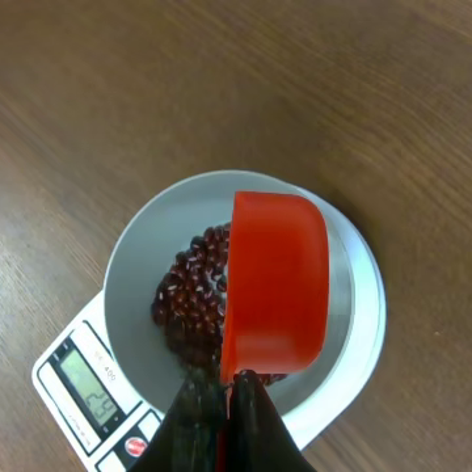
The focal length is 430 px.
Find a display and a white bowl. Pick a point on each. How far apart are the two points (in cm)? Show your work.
Display: pixel (92, 392), depth ≈ 27.1 cm
White bowl: pixel (190, 207), depth ≈ 22.8 cm
Difference across the image ≈ 13.3 cm
Depth difference = 27.1 - 22.8 = 4.3 cm
Total distance = sqrt(difference across the image^2 + depth difference^2) = sqrt(13.3^2 + 4.3^2) = 14.0 cm
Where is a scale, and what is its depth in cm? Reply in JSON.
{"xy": [109, 421], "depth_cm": 26.5}
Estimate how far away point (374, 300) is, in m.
0.22
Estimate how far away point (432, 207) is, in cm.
26.3
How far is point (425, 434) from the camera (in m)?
0.23
